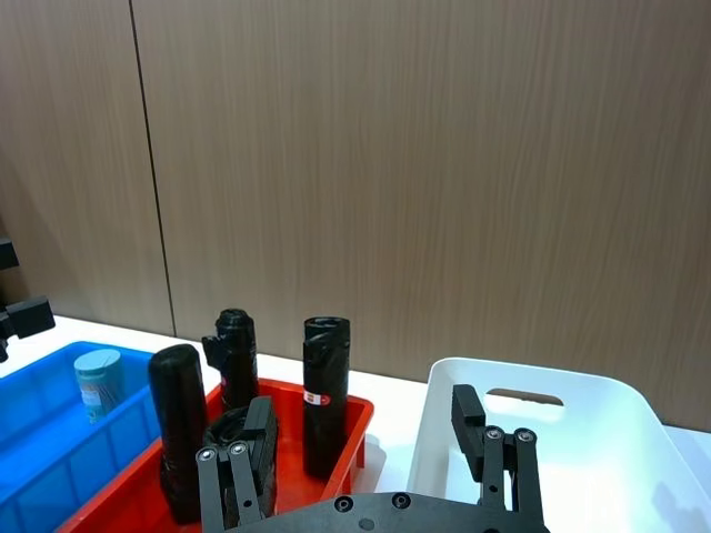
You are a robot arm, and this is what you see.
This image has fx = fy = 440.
**Question:** What is the direct line distance between point [657, 20] and the pale blue lid at [98, 360], in meters?
**Answer:** My estimate is 0.683 m.

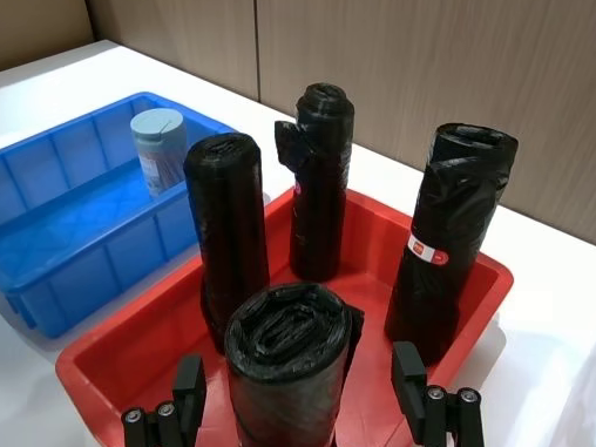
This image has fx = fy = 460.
**Question:** What is the direct line distance between point [530, 224] and the bright blue slotted crate at [8, 235], in meters?
**Answer:** My estimate is 0.503 m.

